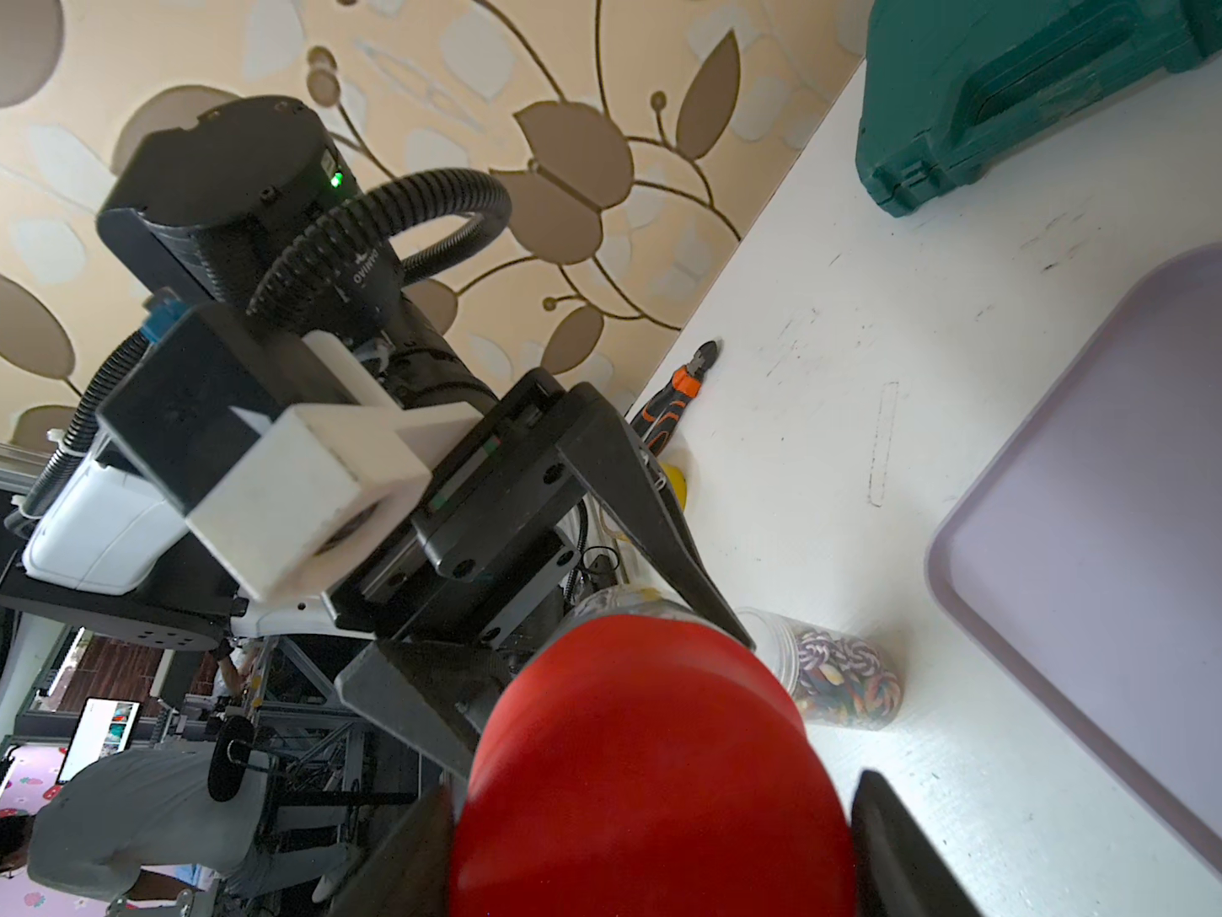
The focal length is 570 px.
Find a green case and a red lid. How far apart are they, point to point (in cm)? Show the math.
Green case: at (980, 72), depth ≈ 36.4 cm
Red lid: at (654, 861), depth ≈ 8.7 cm
Difference across the image ≈ 37.7 cm
Depth difference = 36.4 - 8.7 = 27.7 cm
Total distance = sqrt(difference across the image^2 + depth difference^2) = sqrt(37.7^2 + 27.7^2) = 46.8 cm
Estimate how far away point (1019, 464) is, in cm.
32.7
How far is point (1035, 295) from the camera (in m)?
0.35
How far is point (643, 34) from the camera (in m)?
0.55
